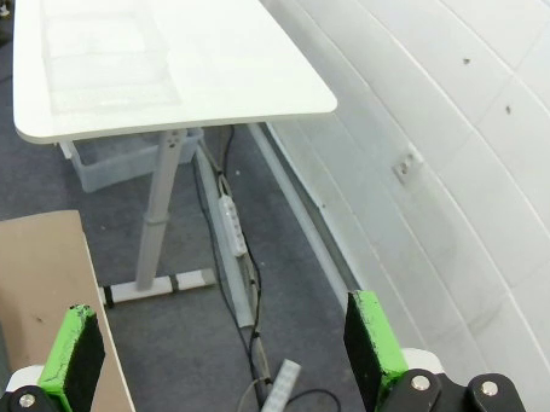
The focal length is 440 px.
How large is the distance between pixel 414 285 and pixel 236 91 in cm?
92.5

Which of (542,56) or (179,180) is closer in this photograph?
(542,56)

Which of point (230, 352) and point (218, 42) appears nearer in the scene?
point (218, 42)

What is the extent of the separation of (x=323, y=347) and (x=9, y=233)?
124.5 centimetres

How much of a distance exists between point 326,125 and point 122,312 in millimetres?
1006

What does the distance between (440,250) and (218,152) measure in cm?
105.4

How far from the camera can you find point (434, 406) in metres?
0.093

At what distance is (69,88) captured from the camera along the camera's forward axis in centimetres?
66.2

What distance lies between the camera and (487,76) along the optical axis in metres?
1.021

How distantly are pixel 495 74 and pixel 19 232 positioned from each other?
42.54 inches

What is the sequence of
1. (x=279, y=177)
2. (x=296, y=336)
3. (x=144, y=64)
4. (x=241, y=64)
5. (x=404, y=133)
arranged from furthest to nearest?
(x=279, y=177) → (x=296, y=336) → (x=404, y=133) → (x=241, y=64) → (x=144, y=64)

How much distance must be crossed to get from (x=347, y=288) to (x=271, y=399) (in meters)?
0.529

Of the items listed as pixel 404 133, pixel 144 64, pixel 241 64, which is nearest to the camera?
pixel 144 64

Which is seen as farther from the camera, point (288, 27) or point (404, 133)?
point (288, 27)

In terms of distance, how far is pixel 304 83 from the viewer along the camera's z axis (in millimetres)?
857

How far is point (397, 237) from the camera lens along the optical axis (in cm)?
143.4

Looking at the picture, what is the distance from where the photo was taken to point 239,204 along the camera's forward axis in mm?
1795

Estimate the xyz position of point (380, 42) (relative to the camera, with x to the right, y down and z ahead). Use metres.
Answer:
(0.343, -0.520, 1.333)

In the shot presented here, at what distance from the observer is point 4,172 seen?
1.530 m

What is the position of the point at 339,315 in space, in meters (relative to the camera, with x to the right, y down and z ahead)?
(0.243, 0.409, 1.616)

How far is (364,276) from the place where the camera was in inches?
63.65

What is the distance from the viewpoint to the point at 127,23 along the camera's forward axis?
83.2 centimetres

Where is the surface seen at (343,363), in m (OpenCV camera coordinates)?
(0.252, 0.555, 1.502)
